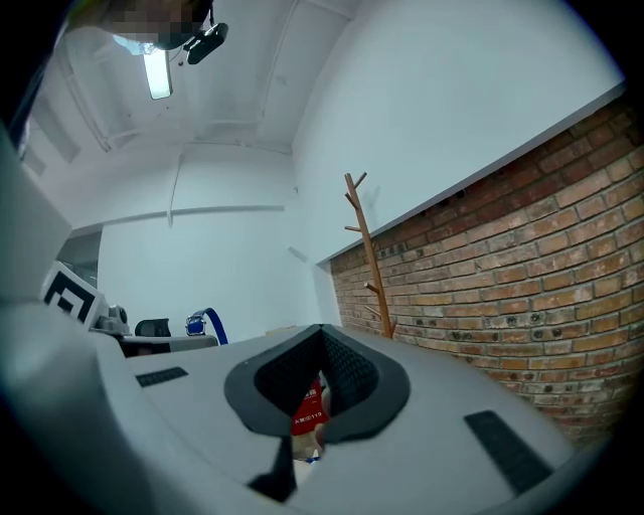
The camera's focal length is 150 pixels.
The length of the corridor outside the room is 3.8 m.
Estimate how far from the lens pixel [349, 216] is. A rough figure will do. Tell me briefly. Maybe 3ft.
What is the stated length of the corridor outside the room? 3.8 m
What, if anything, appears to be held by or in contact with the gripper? A red item with white markings is visible between the dark jaws, but it is unclear whether they are gripping it.
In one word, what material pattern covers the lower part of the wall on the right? Brick
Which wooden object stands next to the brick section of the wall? The coat rack
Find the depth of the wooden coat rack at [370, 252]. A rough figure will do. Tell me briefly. 2ft, roughly.
